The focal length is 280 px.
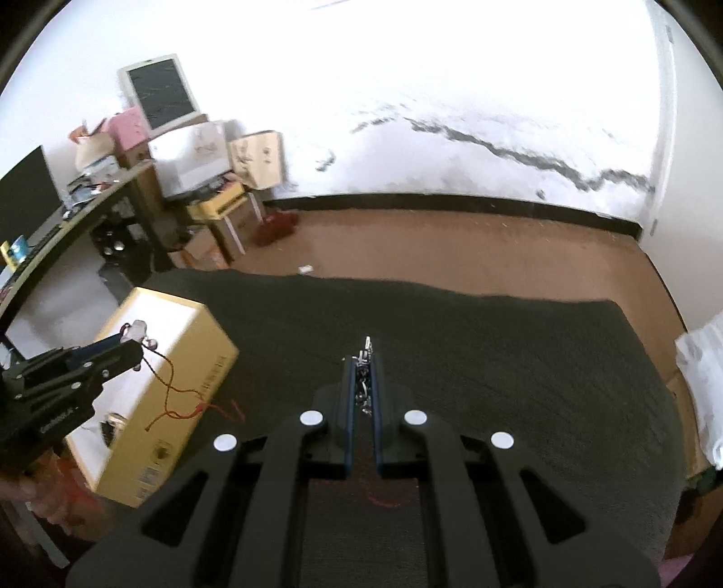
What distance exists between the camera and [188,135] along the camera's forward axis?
100.3cm

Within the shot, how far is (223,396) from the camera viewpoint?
0.34 m

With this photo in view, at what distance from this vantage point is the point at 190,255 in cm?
113.7

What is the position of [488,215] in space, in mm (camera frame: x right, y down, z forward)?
(695, -451, 1391)

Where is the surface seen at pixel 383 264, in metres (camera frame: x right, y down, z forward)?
(0.086, -0.140, 1.225)

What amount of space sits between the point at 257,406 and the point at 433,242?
114.5 cm

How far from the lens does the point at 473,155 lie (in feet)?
3.93

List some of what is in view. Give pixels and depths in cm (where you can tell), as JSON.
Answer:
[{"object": "box", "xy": [181, 376], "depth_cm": 29.1}, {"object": "dark patterned cloth", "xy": [497, 362], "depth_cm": 32.2}, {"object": "silver chain", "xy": [363, 385]}]

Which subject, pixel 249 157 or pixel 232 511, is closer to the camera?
pixel 232 511

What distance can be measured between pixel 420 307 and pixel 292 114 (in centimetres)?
143.4

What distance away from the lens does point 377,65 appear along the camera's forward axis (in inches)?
39.21

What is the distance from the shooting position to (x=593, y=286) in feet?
3.03

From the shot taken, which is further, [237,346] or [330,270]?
[330,270]

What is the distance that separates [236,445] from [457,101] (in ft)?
4.76

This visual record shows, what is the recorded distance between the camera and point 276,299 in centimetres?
47.8

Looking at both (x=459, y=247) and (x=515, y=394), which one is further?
(x=459, y=247)

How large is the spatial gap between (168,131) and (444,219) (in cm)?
171.2

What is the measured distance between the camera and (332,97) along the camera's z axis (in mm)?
1166
